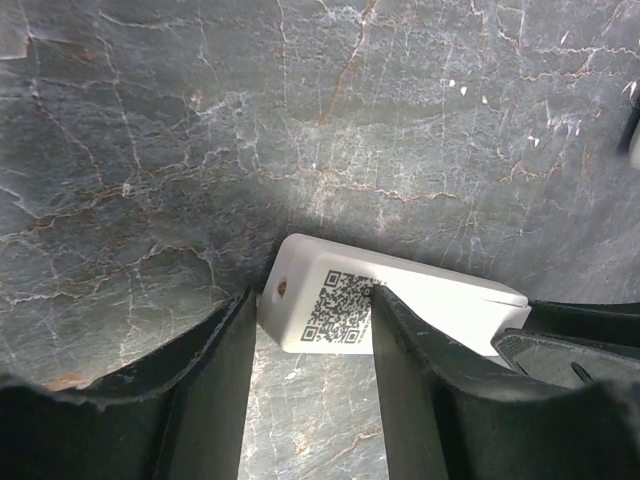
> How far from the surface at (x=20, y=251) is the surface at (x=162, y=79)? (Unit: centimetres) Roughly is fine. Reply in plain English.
approx 6 cm
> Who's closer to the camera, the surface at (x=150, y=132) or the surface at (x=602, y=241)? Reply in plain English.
I'd say the surface at (x=150, y=132).
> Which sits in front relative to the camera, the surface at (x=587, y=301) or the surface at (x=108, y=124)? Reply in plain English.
It's the surface at (x=108, y=124).
